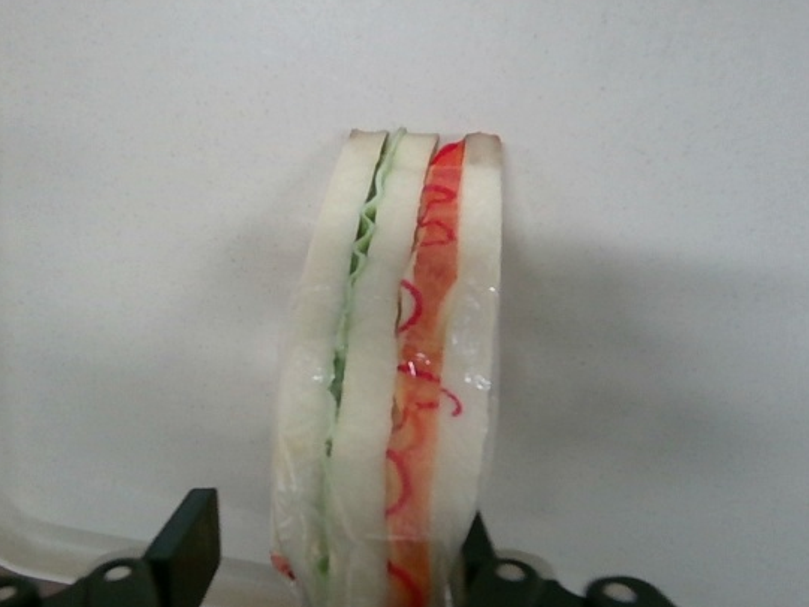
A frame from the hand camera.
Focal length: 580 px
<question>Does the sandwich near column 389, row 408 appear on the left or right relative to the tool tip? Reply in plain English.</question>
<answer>For the sandwich near column 389, row 408, it's right.</answer>
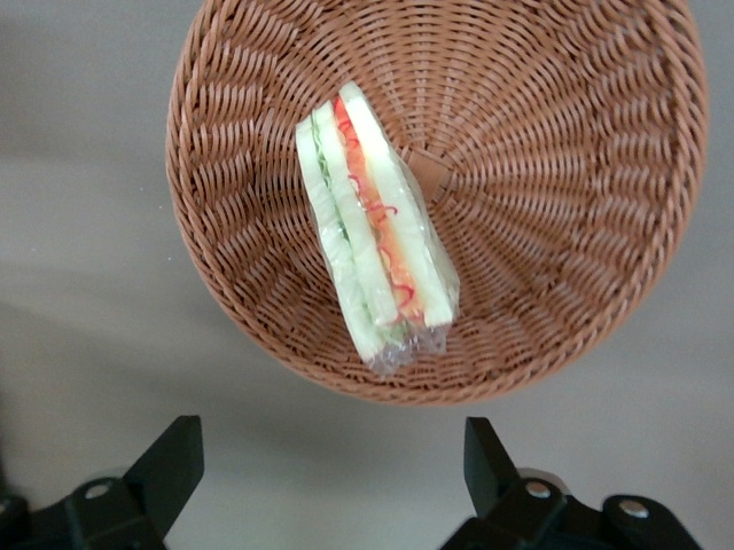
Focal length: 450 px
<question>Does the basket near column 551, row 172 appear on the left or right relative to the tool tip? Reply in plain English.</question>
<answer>For the basket, it's right.</answer>
